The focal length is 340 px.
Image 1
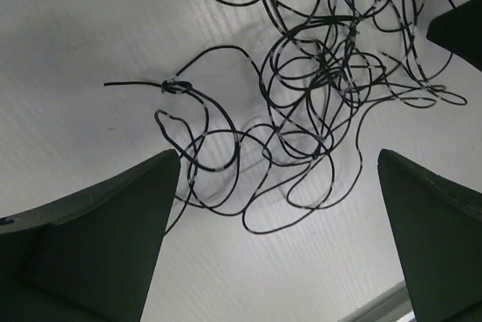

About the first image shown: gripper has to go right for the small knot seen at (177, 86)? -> No.
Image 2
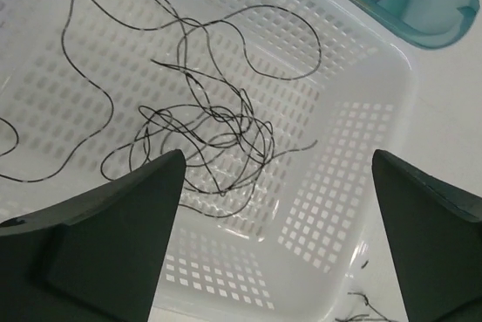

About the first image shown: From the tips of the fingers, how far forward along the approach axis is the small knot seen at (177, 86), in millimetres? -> 44 mm.
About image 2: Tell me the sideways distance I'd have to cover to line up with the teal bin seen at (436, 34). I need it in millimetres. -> Right 186 mm.
